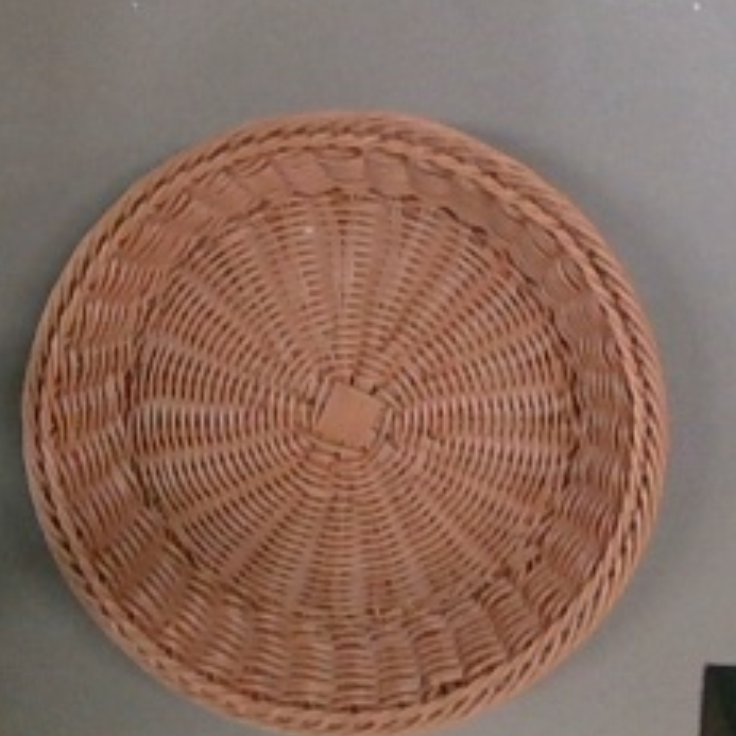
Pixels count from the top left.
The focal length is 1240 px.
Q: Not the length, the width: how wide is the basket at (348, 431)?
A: 0.289 m
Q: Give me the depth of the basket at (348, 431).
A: 0.600 m
